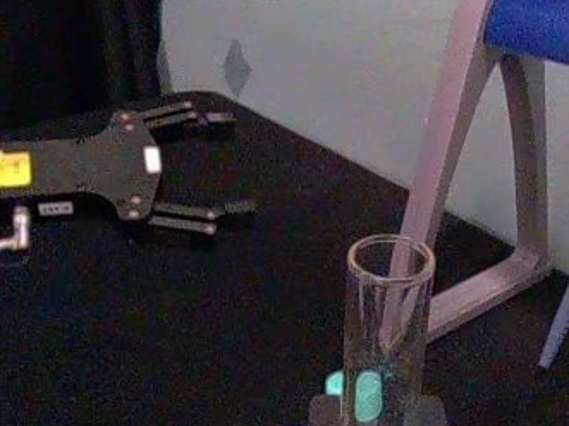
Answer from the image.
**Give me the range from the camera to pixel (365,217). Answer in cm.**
61.7

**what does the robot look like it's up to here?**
It's probably a tabletop manipulation task involving the clear container, though the exact step isn't clear.

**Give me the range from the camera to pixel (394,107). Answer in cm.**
64.7

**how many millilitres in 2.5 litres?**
2500 ml

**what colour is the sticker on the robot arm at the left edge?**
The sticker is yellow.

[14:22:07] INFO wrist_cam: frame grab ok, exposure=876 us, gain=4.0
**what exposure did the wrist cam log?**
The logged exposure was 876 us.

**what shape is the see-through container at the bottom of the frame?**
an open-topped cylinder

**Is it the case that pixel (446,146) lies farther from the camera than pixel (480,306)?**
no

